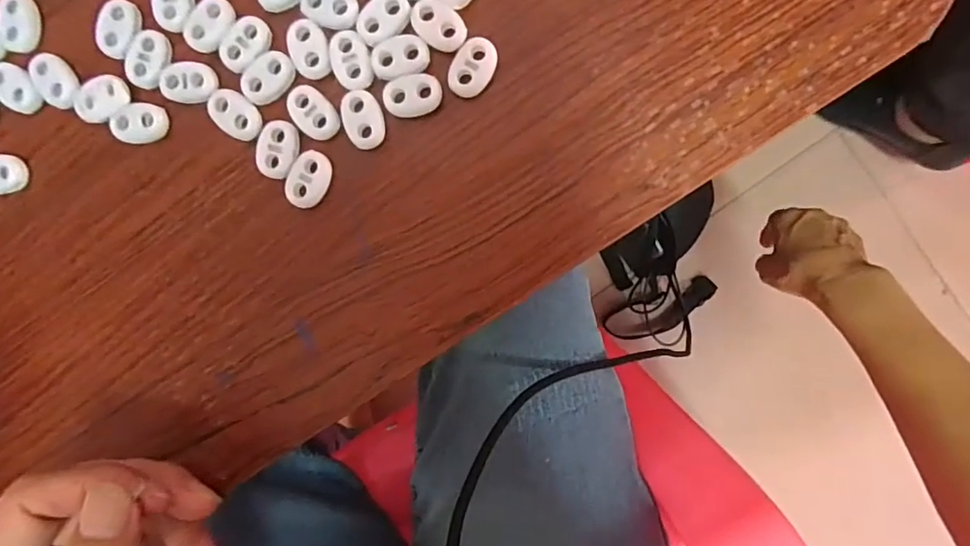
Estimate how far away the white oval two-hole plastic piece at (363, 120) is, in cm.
20.7
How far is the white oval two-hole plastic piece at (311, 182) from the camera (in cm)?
20.9
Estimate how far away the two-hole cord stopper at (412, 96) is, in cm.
20.3
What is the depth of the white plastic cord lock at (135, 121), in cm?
21.1
